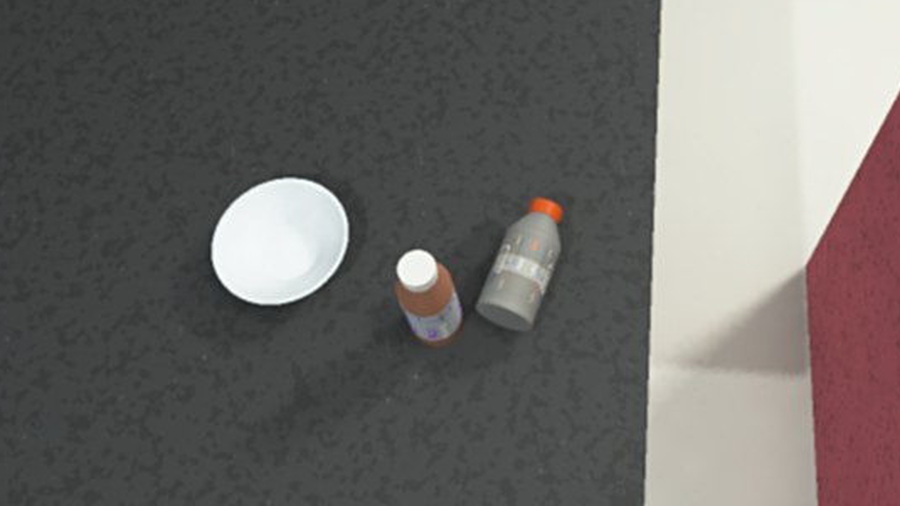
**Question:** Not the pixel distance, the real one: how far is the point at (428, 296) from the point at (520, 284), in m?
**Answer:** Around 0.091 meters

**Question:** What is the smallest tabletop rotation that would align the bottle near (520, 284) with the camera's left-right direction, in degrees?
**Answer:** Around 68 deg

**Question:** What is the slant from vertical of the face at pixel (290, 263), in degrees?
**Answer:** Around 90 deg

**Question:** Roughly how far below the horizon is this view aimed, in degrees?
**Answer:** Around 64 deg

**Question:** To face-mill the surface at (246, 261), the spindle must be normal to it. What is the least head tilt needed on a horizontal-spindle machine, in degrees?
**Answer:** Around 51 deg

